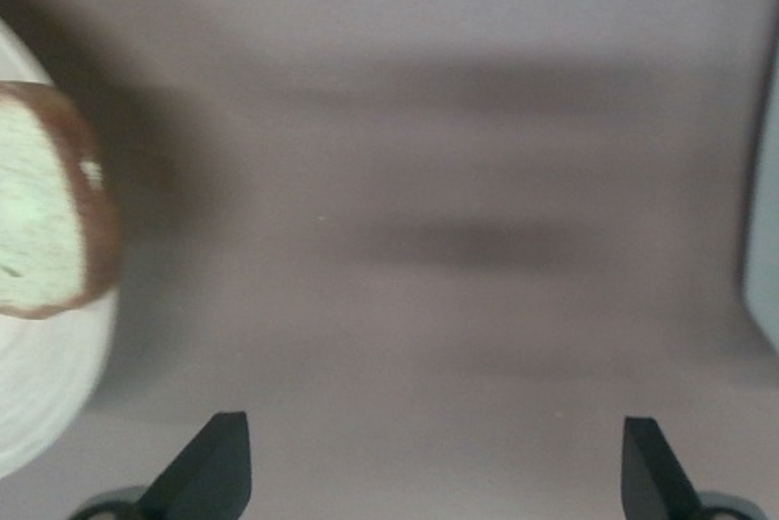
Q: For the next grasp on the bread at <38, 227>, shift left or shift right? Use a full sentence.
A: For alignment with the bread at <38, 227>, the direction of travel is left.
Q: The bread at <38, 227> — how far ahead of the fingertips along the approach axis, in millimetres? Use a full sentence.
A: Looking down the gripper's axis, the fingertips are behind the bread at <38, 227> by 174 mm.
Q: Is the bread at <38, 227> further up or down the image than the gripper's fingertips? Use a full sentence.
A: The bread at <38, 227> is further up in the image.
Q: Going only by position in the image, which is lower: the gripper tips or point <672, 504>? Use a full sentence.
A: Point <672, 504> is lower in the image.
